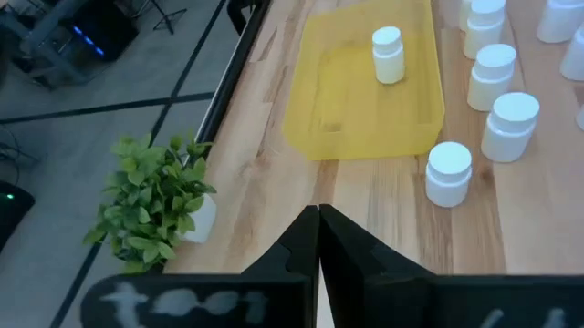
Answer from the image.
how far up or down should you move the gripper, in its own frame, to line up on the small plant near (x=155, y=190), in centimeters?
The up/down offset of the small plant near (x=155, y=190) from the tool axis, in the gripper's own frame, is 8.2 cm down.
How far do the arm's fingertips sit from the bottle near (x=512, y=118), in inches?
The gap from the gripper tips to the bottle near (x=512, y=118) is around 10.1 in.
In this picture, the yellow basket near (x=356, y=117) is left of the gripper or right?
The yellow basket near (x=356, y=117) lies to the gripper's right.
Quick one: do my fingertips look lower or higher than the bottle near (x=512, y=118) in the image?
The fingertips are lower in the image.
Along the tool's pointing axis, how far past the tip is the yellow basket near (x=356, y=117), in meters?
Depth-wise, along the approach, the yellow basket near (x=356, y=117) lies in front of the fingers by 0.327 m.
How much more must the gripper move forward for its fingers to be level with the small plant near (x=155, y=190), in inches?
Along the gripper's pointing direction, the small plant near (x=155, y=190) lies ahead of the fingertips by 8.0 in.
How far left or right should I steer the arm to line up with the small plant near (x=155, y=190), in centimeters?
Measured left/right from the fingertips, the small plant near (x=155, y=190) sits 16.6 cm to the left.
